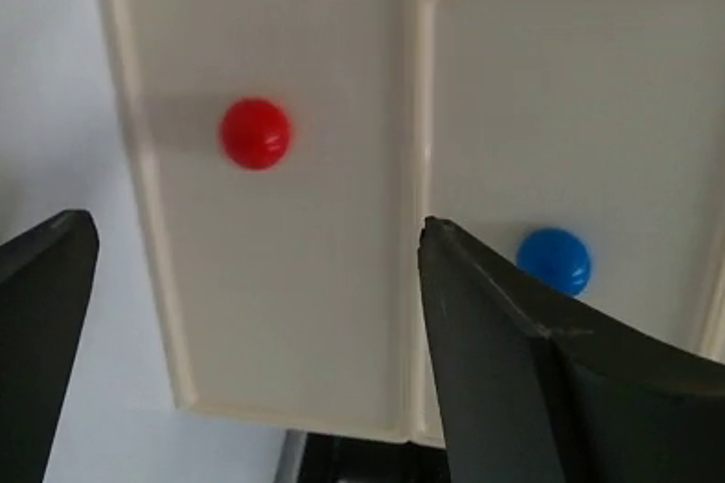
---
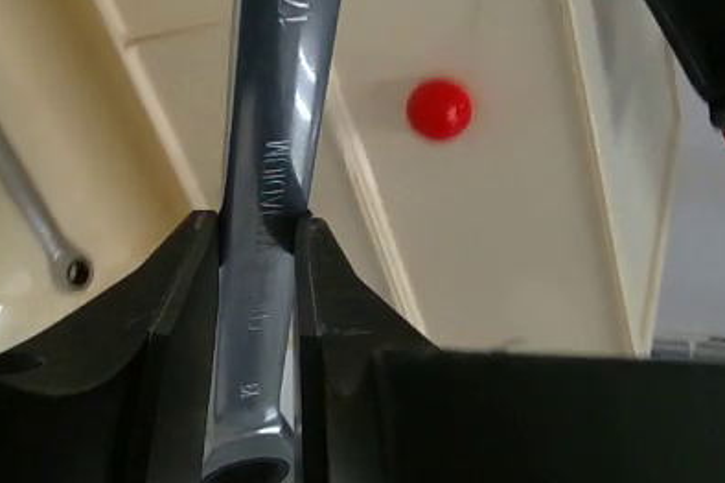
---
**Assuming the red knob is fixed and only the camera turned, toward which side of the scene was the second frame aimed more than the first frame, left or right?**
left

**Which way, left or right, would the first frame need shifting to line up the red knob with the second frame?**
right

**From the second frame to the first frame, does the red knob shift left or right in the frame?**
left

